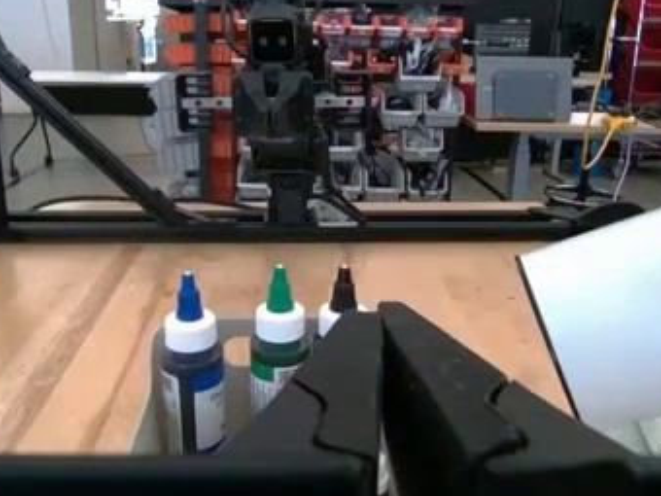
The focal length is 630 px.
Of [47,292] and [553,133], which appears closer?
[47,292]

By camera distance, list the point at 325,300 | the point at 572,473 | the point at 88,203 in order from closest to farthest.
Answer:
1. the point at 572,473
2. the point at 325,300
3. the point at 88,203

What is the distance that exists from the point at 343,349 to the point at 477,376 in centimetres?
1.8

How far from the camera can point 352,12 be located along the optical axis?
225.2 cm

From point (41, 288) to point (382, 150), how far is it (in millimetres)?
1860

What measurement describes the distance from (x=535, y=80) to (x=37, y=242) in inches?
76.86

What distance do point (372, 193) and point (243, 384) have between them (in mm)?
1933

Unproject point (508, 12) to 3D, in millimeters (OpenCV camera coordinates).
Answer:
(1206, -1598, 4231)

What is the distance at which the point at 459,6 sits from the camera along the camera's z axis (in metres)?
2.235

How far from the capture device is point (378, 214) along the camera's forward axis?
832mm

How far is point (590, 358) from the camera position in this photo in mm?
318

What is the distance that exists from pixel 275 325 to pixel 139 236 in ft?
1.512

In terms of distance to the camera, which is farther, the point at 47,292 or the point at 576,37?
the point at 576,37

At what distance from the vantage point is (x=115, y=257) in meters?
0.701

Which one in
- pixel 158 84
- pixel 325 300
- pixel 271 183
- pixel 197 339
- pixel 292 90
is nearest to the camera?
pixel 197 339

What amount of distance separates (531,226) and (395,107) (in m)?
1.573

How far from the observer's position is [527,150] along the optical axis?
8.526 feet

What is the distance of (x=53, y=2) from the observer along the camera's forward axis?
445.6 centimetres

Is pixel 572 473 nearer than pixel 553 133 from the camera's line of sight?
Yes

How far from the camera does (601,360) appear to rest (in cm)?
31.7

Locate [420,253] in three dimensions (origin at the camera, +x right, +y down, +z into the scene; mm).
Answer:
(104, 6, 735)

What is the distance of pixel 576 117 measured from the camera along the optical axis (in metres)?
2.335

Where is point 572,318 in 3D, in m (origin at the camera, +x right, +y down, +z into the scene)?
(0.123, 0.035, 0.325)
